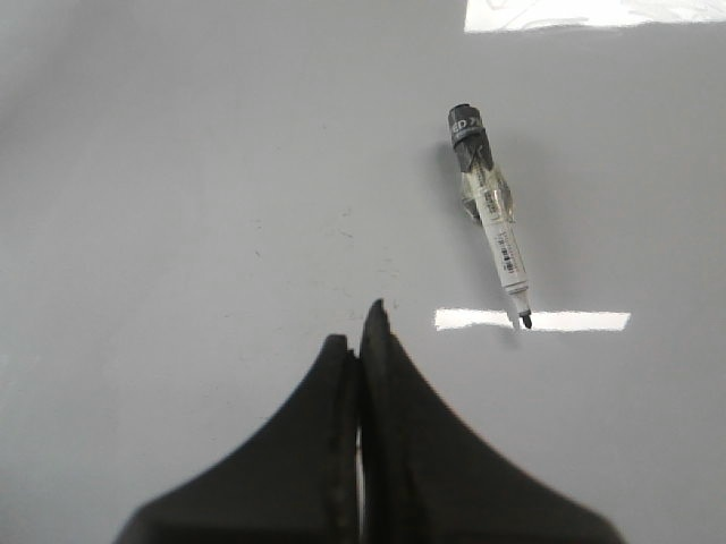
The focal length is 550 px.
What distance separates pixel (414,82) from the camera? Tell me briefly.

Close to 36.6cm.

What's the spatial distance between pixel (252,171) and pixel (581,37)? Tell me briefly.

Just about 23.0cm.

Range to pixel (252,171)? Answer in a sentence.

I'd estimate 36.2cm.

What's the range from the camera to pixel (618,96)? Tell me briefly.

Looks like 35.3cm.

depth from camera for pixel (378,159)
Answer in a sentence.

It's about 35.8cm away.

Report the depth value at pixel (581,37). Tell me briefly.

Somewhere near 36.3cm.

Pixel (450,93) is how far from the camera? Tell me briefly.

Estimated at 36.3cm.

Between pixel (618,96) and pixel (378,159), what's the distance? Tell me briefly.

About 15.6cm apart.

